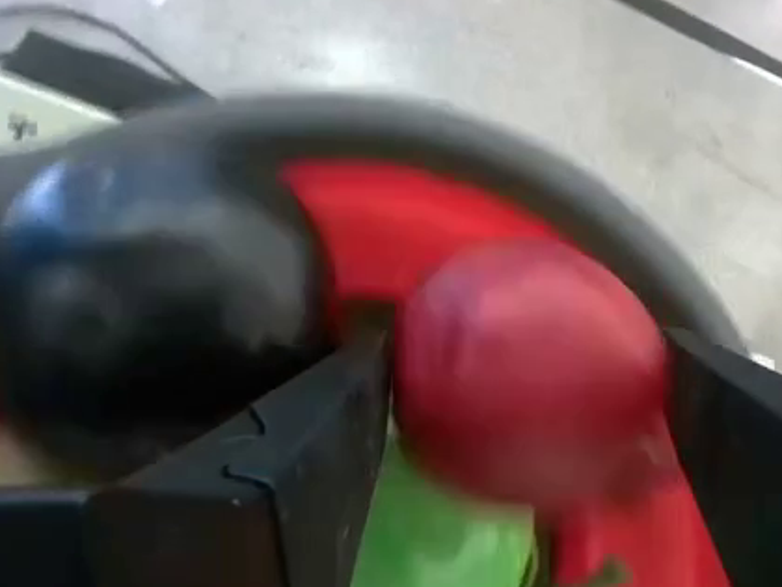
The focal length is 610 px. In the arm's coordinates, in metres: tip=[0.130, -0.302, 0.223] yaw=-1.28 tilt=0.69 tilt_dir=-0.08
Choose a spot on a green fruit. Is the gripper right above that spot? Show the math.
Green fruit: pixel (447, 524)
Where the gripper would land: (540, 362)
Gap right in the image ≈ -0.011 m
Gap up in the image ≈ -0.029 m
Image right, in the arm's axes = (cos(yaw), sin(yaw)) = (cos(-1.28), sin(-1.28)) = (0.287, -0.958)
Image up, in the arm's axes = (-sin(yaw), cos(yaw)) = (0.958, 0.287)
Move = gap right * image right + gap up * image up = -0.011 * (0.287, -0.958) + (-0.029) * (0.958, 0.287) = (-0.031, 0.002) m
Goal = tip + move = (0.130, -0.302) + (-0.031, 0.002) = (0.099, -0.300) m
Distance to move = sqrt((-0.031)^2 + 0.002^2) = 0.031 m
Lined up (within 0.02 m)? 0.031 >= 0.02, so no
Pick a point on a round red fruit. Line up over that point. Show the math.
Round red fruit: pixel (531, 375)
Where the gripper would land: (540, 362)
Gap right in the image ≈ -0.006 m
Gap up in the image ≈ -0.003 m
Image right, in the arm's axes = (cos(yaw), sin(yaw)) = (cos(-1.28), sin(-1.28)) = (0.287, -0.958)
Image up, in the arm's axes = (-sin(yaw), cos(yaw)) = (0.958, 0.287)
Move = gap right * image right + gap up * image up = -0.006 * (0.287, -0.958) + (-0.003) * (0.958, 0.287) = (-0.005, 0.005) m
Goal = tip + move = (0.130, -0.302) + (-0.005, 0.005) = (0.125, -0.297) m
Distance to move = sqrt((-0.005)^2 + 0.005^2) = 0.007 m
Lined up before moving (within 0.02 m)? 0.007 < 0.02, so yes
